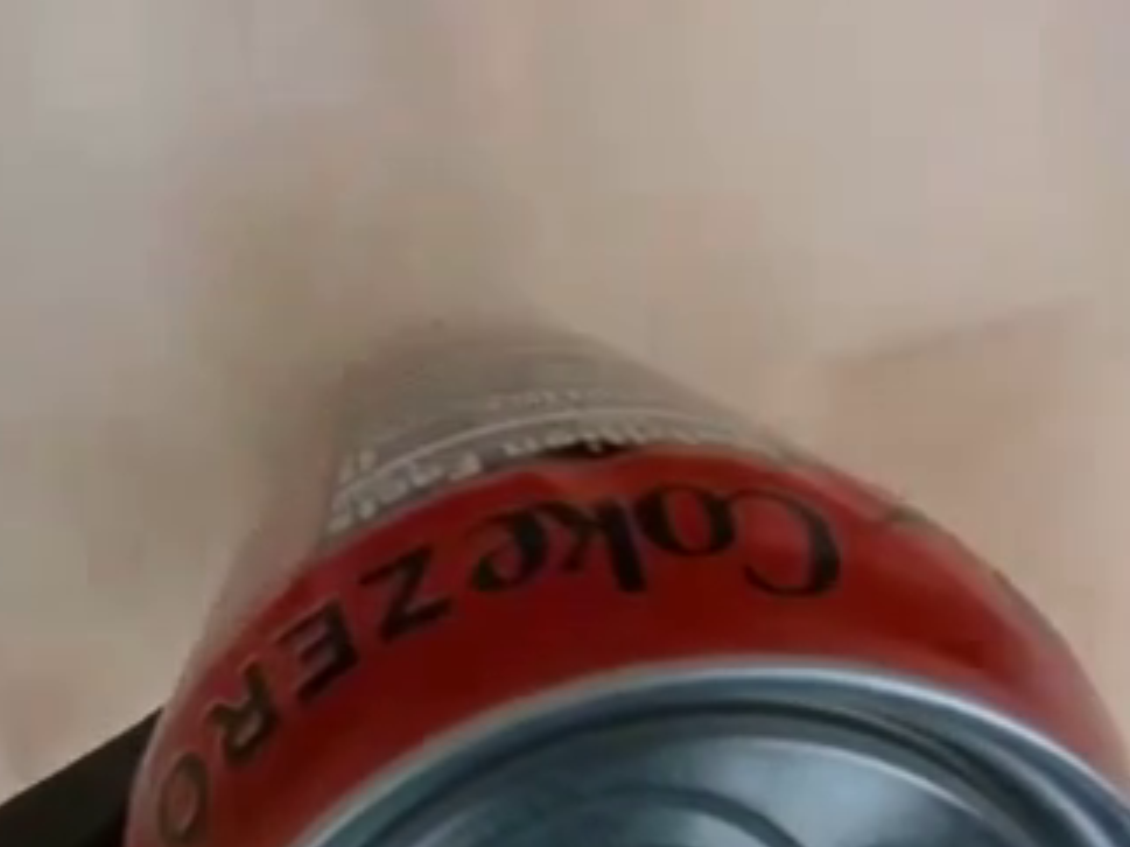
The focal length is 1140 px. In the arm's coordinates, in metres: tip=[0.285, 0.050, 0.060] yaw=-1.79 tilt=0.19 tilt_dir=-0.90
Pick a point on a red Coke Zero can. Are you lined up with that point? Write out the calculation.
Red Coke Zero can: pixel (655, 827)
Where the gripper would land: (584, 740)
Error right in the image ≈ -0.006 m, ignoring height (the point only appears right of the landing spot because of the viewpoint)
Error up in the image ≈ 0.012 m, ignoring height (the point only appears below the landing spot because of the viewpoint)
Image right, in the arm's axes = (cos(yaw), sin(yaw)) = (cos(-1.79), sin(-1.79)) = (-0.217, -0.976)
Image up, in the arm's axes = (-sin(yaw), cos(yaw)) = (0.976, -0.217)
Move = error right × image right + error up × image up = -0.006 × (-0.217, -0.976) + 0.012 × (0.976, -0.217) = (0.013, 0.003) m
New position = tip + move = (0.285, 0.050) + (0.013, 0.003) = (0.298, 0.053) m
Length of the move = √(0.013² + 0.003²) = 0.013 m
Lined up (within 0.02 m)? 0.013 < 0.02, so yes
